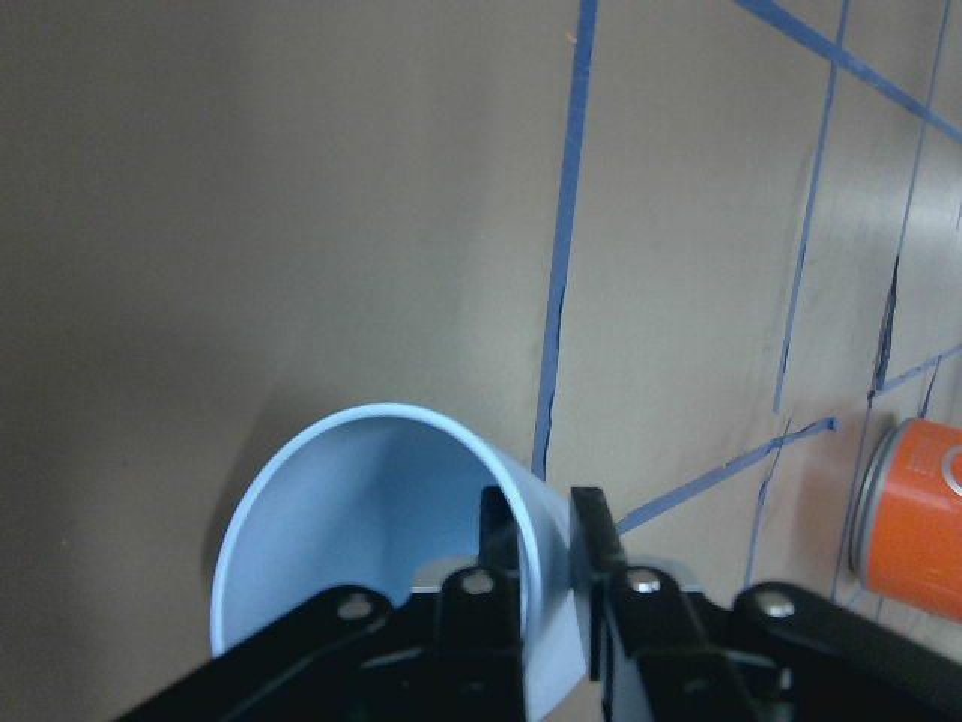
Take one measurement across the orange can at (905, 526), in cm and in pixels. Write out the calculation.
Actual size: about 17.0 cm
Edges: (905, 421), (905, 602)
Size in pixels = 602 - 421 = 181 px
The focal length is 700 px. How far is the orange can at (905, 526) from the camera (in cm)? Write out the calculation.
Distance from the camera = focal length * actual size / size in pixels = 700 * 17.0 / 181 = 65.7 cm
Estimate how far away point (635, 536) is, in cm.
34.2
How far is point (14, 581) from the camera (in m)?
0.138
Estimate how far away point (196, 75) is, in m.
0.141
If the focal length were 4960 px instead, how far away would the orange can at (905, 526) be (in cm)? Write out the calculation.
Distance from the camera = focal length * actual size / size in pixels = 4960 * 17.0 / 181 = 465.9 cm
